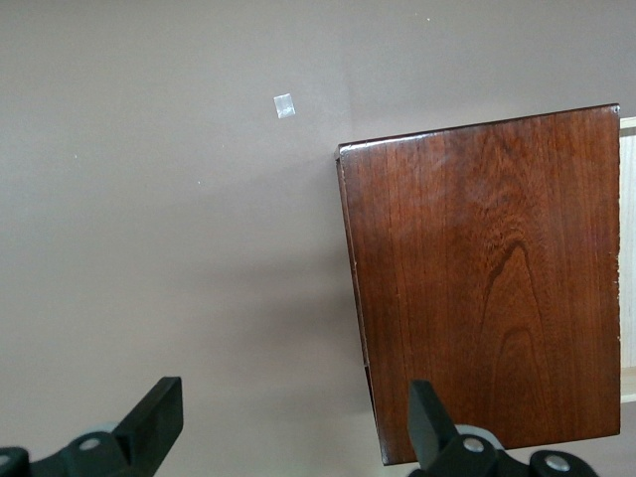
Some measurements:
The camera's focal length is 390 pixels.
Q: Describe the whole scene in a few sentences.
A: A glossy reddish-brown wooden object with a visible grain sits on the right side of a plain grey surface. A small shiny square lies on the surface to its left, and something pale shows at the right edge. Two black gripper fingers reach in from the bottom of the view.
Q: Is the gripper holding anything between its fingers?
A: No, the gripper's fingers are open with nothing held between them.
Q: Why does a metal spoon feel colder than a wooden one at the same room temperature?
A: Metal conducts heat away from your hand faster than wood does, so it feels colder.
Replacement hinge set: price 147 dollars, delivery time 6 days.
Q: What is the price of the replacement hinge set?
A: The replacement hinge set costs 147 dollars.
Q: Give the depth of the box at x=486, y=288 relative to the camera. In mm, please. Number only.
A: 375
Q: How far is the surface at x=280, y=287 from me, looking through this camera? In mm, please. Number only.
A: 591
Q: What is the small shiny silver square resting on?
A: The small shiny square is on the plain grey surface.
